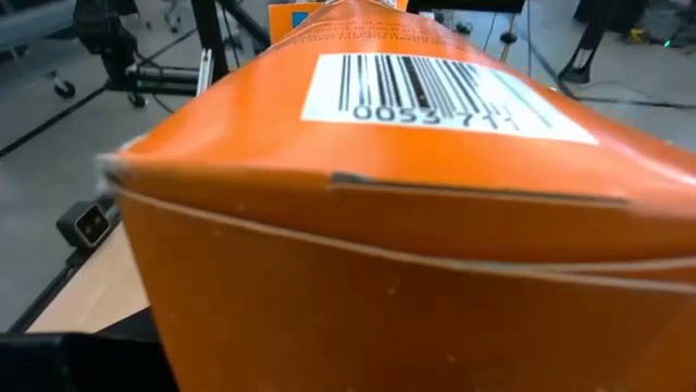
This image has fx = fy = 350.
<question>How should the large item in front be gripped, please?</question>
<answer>Please grip it gently by its sides, as squeezing too hard could crush it.</answer>
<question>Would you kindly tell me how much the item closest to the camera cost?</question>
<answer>I'm sorry, but I can't tell its price from this photo.</answer>
<question>Distance of the orange cereal box at 413,218 from the lens (centimetres)?</question>
<answer>4 centimetres</answer>
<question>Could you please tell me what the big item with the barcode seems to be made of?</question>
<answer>It seems to be made of thin cardboard with a glossy printed surface.</answer>
